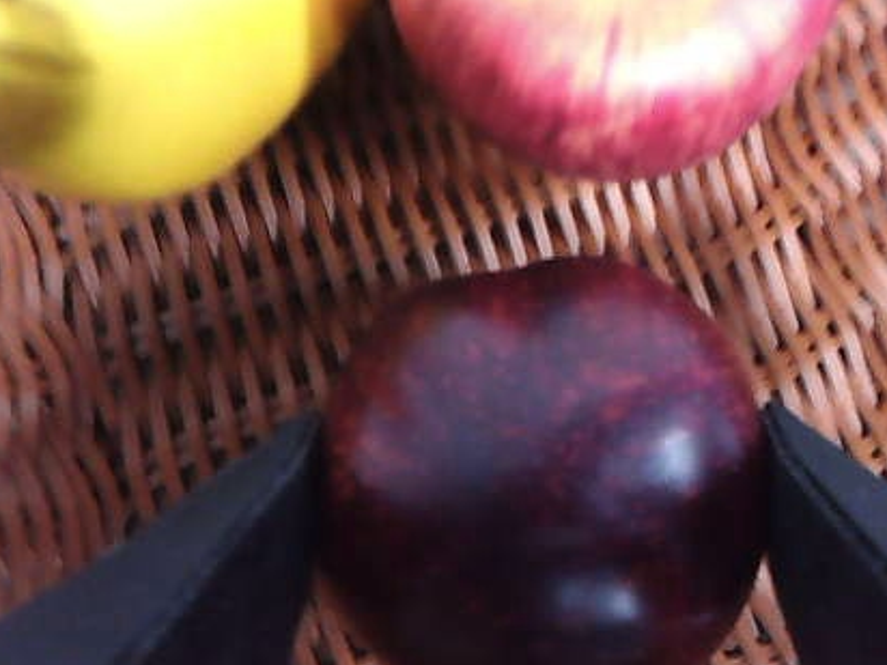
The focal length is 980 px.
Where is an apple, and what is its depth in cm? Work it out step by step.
Location: (543, 489)
Edges: (321, 487), (765, 487)
Apparent size = 765 - 321 = 444 px
Real size ~ 5.1 cm
Distance from the camera = focal length * real size / apparent size = 980 * 5.1 / 444 = 11.3 cm
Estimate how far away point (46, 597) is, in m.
0.08
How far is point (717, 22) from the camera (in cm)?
12.5
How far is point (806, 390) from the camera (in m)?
0.18
